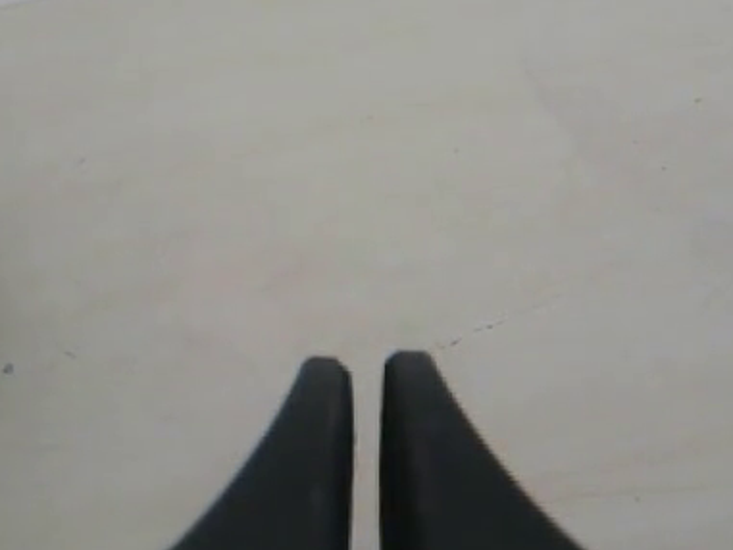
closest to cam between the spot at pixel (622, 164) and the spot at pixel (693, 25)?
The spot at pixel (622, 164).
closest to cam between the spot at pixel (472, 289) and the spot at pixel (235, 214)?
The spot at pixel (472, 289).
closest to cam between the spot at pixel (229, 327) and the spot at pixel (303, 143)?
The spot at pixel (229, 327).
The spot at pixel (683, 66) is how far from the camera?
About 446 mm.
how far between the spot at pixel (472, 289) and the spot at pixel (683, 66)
About 174 mm.
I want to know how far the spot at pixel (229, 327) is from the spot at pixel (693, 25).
About 279 mm.
